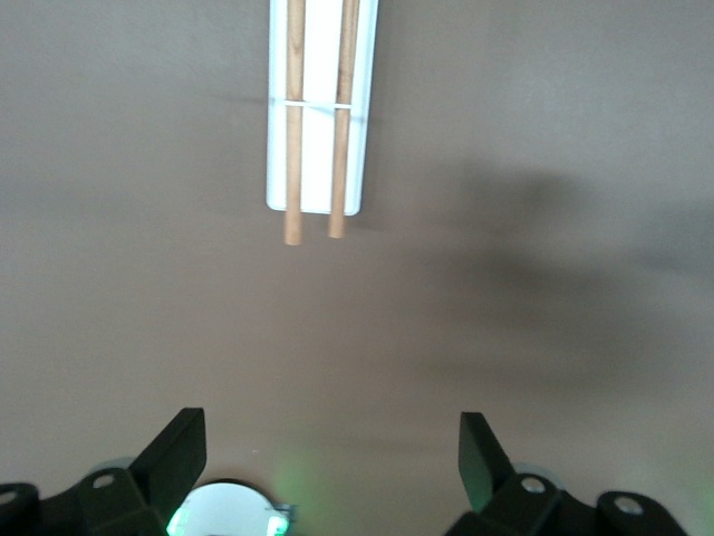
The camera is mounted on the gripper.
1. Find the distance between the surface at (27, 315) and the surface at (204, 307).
223 millimeters
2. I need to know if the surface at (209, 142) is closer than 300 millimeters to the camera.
No
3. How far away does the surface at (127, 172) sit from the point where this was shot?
485 millimeters
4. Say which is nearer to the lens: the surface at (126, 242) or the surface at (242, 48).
The surface at (242, 48)
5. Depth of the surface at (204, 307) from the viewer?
551 millimeters
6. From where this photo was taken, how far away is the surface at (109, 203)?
497 millimeters
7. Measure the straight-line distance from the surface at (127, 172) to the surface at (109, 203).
44 millimeters
